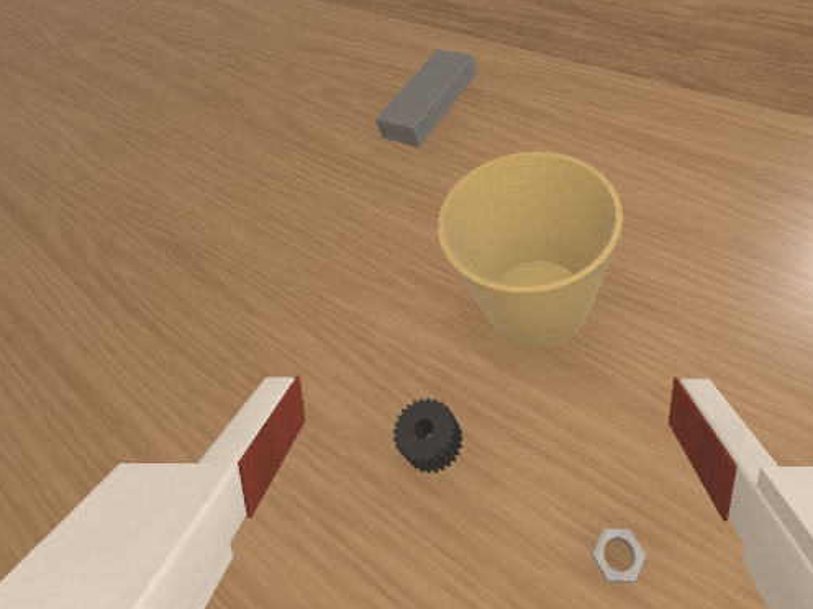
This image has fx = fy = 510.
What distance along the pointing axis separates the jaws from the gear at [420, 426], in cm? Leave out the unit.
9.7
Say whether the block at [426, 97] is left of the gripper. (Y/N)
Y
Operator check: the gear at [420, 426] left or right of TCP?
left
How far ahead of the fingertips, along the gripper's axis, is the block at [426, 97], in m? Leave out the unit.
0.311
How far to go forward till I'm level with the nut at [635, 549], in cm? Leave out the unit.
4.7
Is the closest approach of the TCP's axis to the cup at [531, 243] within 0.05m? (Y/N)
Y
